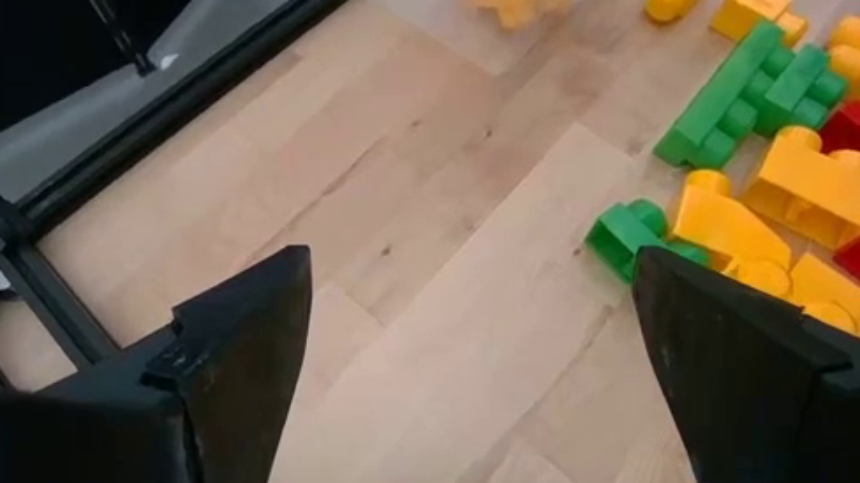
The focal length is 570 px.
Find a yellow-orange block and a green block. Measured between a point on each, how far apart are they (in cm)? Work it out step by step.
Yellow-orange block: at (815, 189), depth ≈ 33.4 cm
Green block: at (718, 118), depth ≈ 35.9 cm
Gap in the image plane ≈ 6.3 cm
Depth gap = 35.9 − 33.4 = 2.5 cm
Straight-line distance = √(gap in the image plane² + depth gap²) = √(6.3² + 2.5²) = 6.8 cm
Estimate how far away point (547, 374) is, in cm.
31.6
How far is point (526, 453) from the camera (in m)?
0.296
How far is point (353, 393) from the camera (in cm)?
31.5
